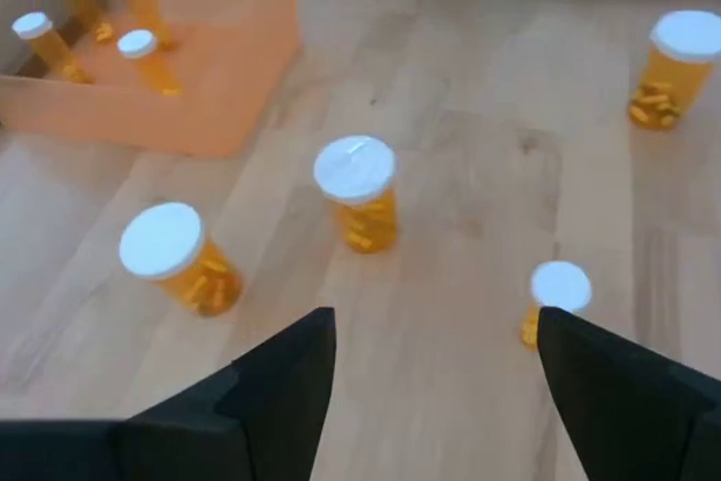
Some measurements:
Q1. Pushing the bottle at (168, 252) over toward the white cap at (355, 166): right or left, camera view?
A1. right

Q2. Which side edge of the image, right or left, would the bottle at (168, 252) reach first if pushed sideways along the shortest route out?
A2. left

